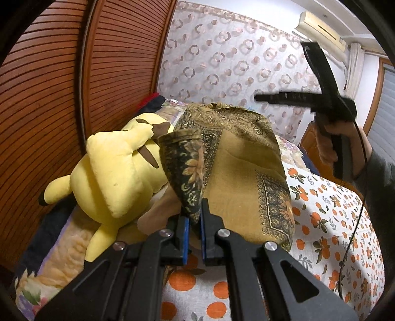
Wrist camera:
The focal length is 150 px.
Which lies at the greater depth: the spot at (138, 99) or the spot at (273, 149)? the spot at (138, 99)
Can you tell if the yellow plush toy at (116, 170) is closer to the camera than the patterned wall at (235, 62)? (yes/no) yes
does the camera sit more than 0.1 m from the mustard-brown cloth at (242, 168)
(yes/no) yes
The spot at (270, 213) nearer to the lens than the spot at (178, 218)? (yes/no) no
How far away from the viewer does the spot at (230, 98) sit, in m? 1.870 m
